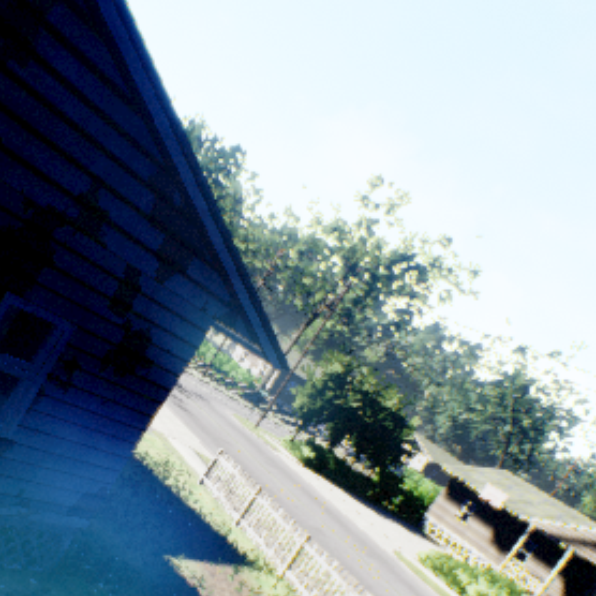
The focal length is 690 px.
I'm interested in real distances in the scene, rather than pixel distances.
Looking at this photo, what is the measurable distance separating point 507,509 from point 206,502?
30900 millimetres

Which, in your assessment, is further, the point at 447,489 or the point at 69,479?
the point at 447,489

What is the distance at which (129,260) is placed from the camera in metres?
8.07

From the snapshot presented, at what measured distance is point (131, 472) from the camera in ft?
55.1

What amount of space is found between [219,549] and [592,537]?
2761 centimetres

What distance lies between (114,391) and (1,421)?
330 cm

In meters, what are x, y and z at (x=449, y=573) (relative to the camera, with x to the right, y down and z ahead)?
(6.80, 12.54, 30.77)

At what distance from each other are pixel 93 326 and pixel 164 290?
1.06m

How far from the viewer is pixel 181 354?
9343 millimetres

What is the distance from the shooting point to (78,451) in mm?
8579

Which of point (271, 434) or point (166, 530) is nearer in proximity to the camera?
point (166, 530)

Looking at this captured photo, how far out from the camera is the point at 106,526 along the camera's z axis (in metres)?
12.2

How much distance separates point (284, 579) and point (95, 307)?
10.7 meters

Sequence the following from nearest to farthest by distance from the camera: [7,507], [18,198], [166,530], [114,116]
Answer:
1. [18,198]
2. [114,116]
3. [7,507]
4. [166,530]

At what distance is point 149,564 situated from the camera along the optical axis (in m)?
11.7

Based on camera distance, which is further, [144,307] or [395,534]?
[395,534]

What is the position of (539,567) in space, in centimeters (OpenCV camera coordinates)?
(1448, 1645, 4200)

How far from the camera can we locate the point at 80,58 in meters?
6.77

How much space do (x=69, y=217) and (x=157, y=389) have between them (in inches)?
115

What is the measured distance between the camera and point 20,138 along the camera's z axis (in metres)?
6.57

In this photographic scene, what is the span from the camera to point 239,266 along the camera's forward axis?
339 inches

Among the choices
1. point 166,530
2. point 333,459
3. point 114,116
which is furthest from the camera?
point 333,459

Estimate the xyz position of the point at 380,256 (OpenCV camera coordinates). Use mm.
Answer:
(6900, -3258, 64928)
